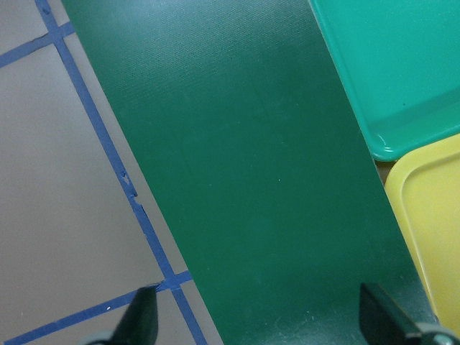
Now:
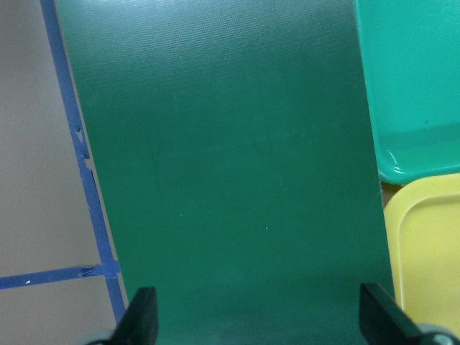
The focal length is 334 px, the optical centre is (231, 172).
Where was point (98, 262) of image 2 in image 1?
[162, 279]
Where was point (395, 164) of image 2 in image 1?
[385, 145]
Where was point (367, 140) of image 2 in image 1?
[357, 135]
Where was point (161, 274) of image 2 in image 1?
[222, 273]
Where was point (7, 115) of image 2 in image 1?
[64, 176]
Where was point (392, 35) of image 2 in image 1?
[359, 41]
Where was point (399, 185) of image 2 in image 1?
[393, 161]
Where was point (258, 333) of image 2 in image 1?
[307, 302]
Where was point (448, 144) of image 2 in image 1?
[426, 117]
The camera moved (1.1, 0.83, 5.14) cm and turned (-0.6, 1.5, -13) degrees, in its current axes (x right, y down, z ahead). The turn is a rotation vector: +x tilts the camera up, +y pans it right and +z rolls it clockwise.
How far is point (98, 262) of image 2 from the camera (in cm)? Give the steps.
Match in image 1: (162, 279)
Lens distortion: small
Without the rotation = (162, 279) rotated by (0.6, -1.5, 13) degrees = (131, 257)
Parallax in x = 131 − 98 = 33 px
Pixels from centre = 131 − 231 = -100 px
Depth = (focal length × move right − pixels from centre × move ahead) / parallax = (334 × 1.1 − (-100) × 5.14) / 33 = (367.4 − (-514)) / 33 = 881.4 / 33 = 26.7 cm
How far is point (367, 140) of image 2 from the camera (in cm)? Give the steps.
Match in image 1: (357, 135)
Lens distortion: small
Without the rotation = (357, 135) rotated by (0.6, -1.5, 13) degrees = (353, 160)
Parallax in y = 160 − 140 = 20 px
Pixels from centre = 160 − 172 = -12 px
Depth = (focal length × move down − pixels from centre × move ahead) / parallax = (334 × 0.83 − (-12) × 5.14) / 20 = (277.22 − (-61.68)) / 20 = 338.9 / 20 = 16.9 cm
